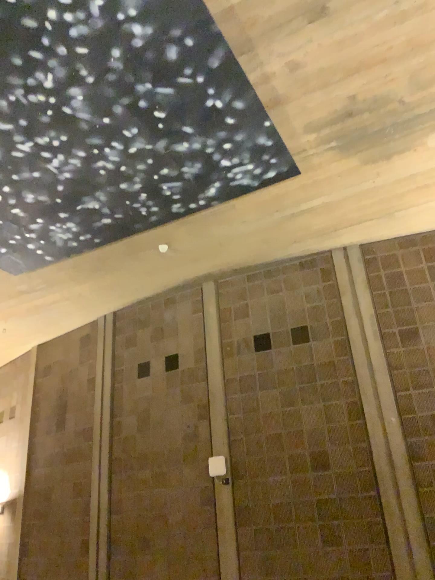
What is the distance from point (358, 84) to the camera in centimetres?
390

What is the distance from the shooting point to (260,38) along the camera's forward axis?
3486 mm

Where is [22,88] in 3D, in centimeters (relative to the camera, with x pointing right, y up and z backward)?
(-146, 147, -365)

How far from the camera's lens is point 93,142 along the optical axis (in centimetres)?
421

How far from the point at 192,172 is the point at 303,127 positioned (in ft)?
3.74

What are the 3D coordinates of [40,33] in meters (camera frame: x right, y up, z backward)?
(-1.18, 1.68, -3.26)

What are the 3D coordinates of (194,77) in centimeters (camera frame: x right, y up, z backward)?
(-16, 156, -366)

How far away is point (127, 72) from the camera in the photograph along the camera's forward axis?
358 cm

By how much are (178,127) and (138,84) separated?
21.4 inches

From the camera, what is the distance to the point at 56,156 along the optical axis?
4.32m

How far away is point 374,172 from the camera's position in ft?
16.2

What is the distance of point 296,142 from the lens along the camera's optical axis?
4.49 metres

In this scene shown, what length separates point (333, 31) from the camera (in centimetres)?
347

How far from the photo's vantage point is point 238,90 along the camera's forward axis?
12.6 feet
